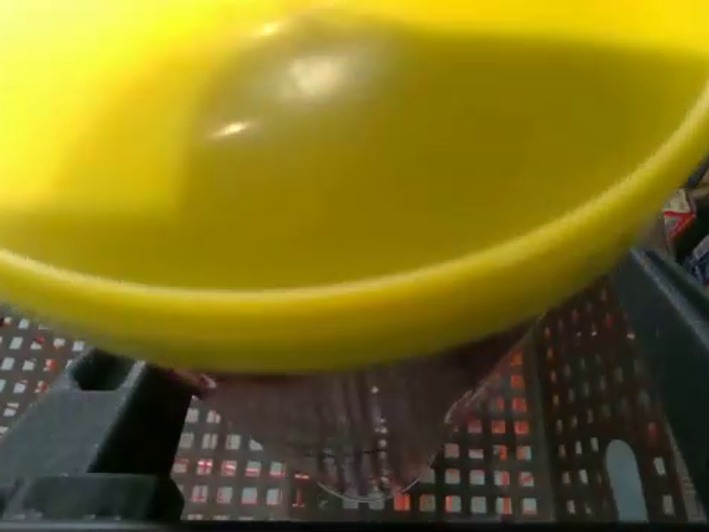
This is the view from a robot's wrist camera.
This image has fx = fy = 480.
From the viewpoint of this photo, the point at 551,367 is 21.6 cm away.
Between the point at 627,376 and the point at 669,507, the one lying at greater depth is the point at 627,376.
Checking the point at 566,476 against the point at 52,350, the one with less depth is the point at 566,476.
In this image, the depth of the point at 211,486 is roughly 21.8 cm.
The point at 454,509 lies at roughly 20.4 cm from the camera.
